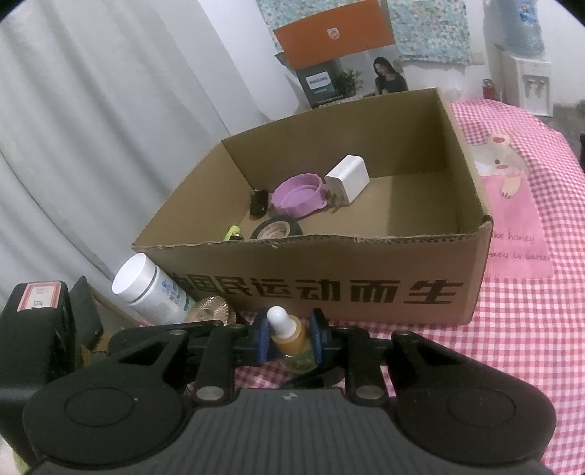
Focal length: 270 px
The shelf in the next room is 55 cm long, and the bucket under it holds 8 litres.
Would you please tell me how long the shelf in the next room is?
The shelf in the next room is 55 cm long.
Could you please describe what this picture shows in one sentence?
A black gripper is in front of an open cardboard box holding a few small items, on a table with a pink and white checked cloth.
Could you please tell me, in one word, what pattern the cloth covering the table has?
Checked
What's the depth of the point at (212, 309) in this frame?
About 9.1 inches.
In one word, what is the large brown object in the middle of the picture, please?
Box
How far away does the box at (329, 289) sit from the point where this was shot?
The camera is 7.1 inches from the box at (329, 289).
How far from the camera would you say point (347, 135) is?
I'd say 11.7 inches.
